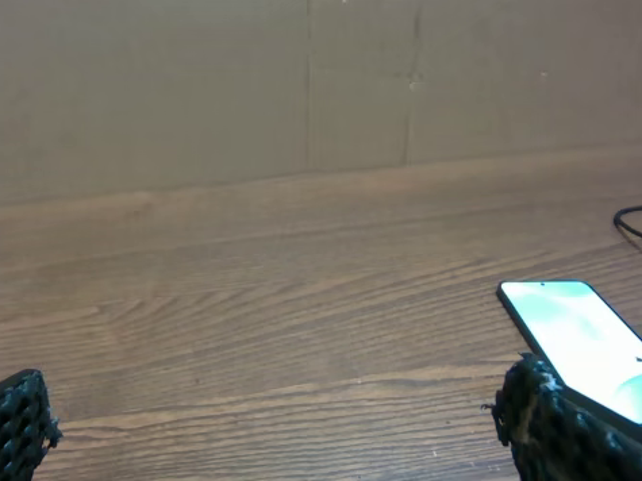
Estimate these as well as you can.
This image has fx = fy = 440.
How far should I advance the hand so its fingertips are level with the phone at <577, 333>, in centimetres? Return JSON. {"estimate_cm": 18.9}
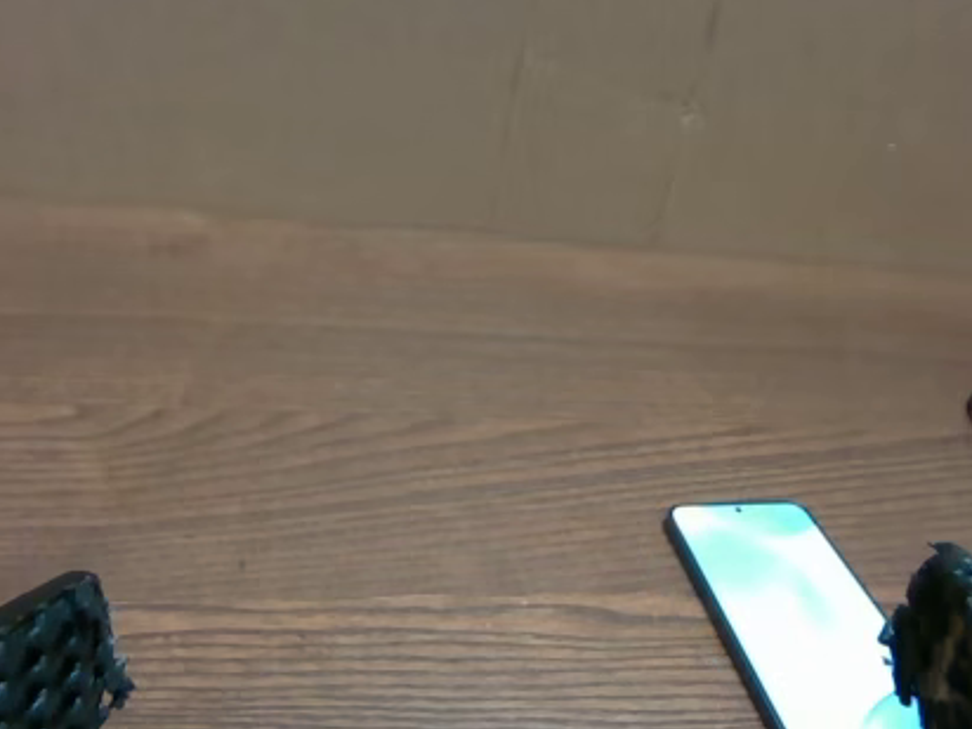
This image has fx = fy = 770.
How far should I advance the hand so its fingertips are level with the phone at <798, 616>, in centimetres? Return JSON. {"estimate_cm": 16.7}
